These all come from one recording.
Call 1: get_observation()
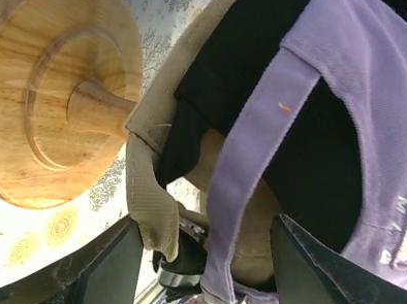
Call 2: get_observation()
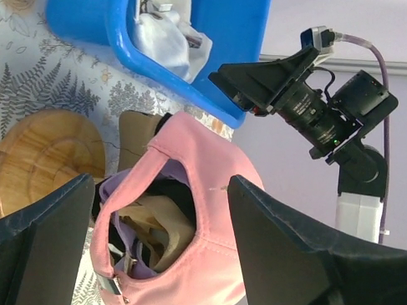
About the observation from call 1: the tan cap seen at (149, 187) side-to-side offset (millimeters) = 19 to the left
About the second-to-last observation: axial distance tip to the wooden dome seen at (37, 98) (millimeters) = 92
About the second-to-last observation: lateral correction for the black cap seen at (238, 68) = right
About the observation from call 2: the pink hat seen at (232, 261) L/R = right
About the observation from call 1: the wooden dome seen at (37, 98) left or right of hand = left
